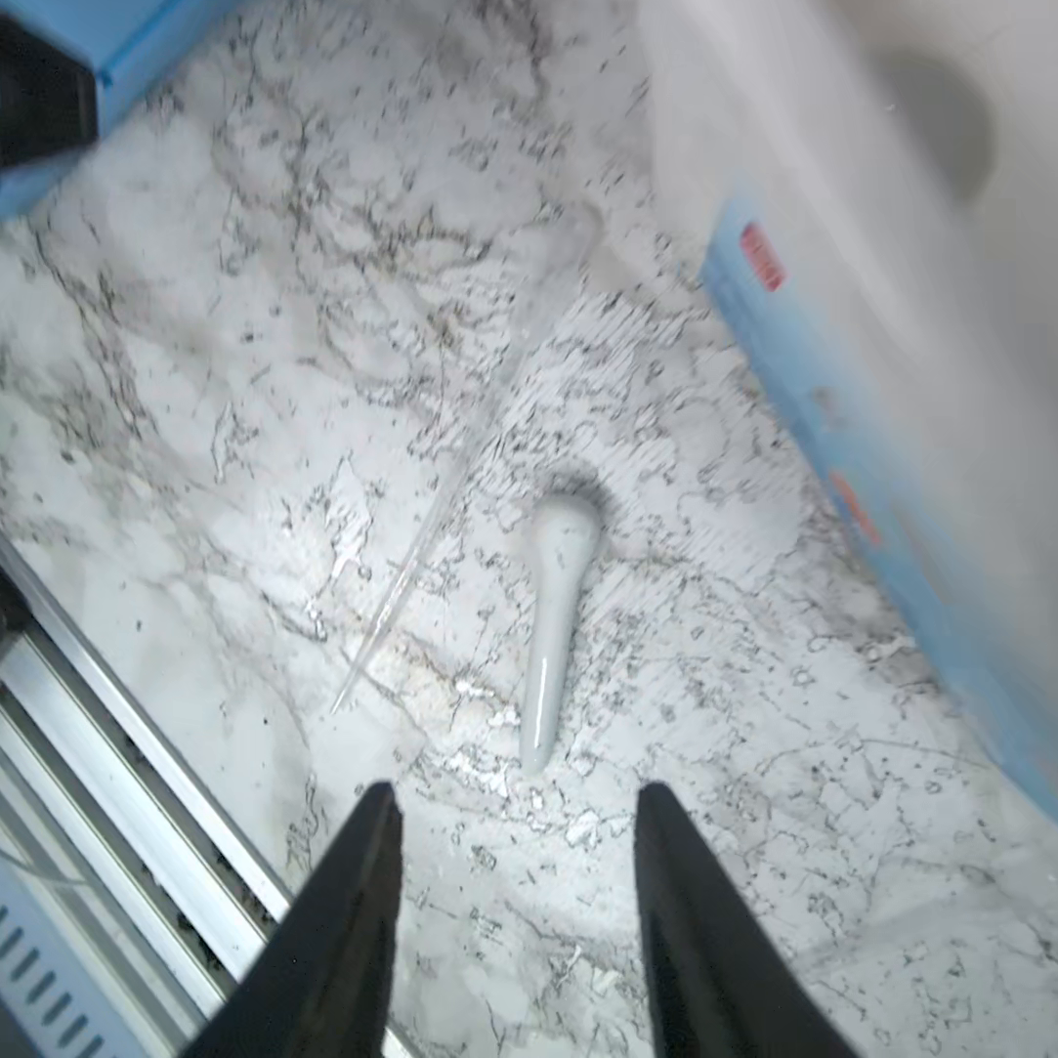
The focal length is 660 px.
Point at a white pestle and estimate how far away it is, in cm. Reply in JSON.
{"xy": [563, 551], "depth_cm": 23.6}
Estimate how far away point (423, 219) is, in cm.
26.8
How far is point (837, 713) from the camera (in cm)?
24.2
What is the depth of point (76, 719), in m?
0.284
